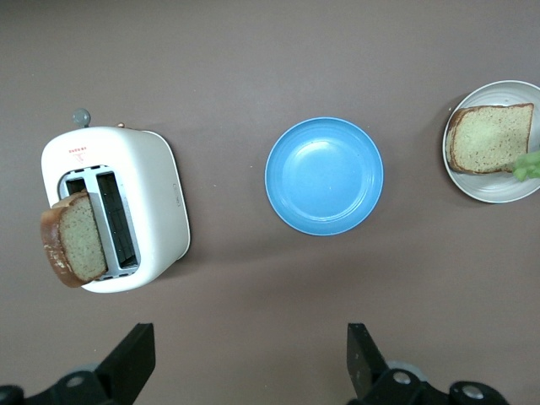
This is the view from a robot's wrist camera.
**Seen in the photo, is the blue plate at (323, 176) positioned left or right of the bread slice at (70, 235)? Format: JSON**
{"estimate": "right"}

**Compared to the toaster, does the blue plate at (323, 176) lie to the left or the right in this wrist-camera image? Format: JSON**
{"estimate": "right"}

**To reach where the bread slice sits, must the blue plate at (323, 176) move closer to the camera or farther from the camera? Format: JSON**
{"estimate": "closer"}

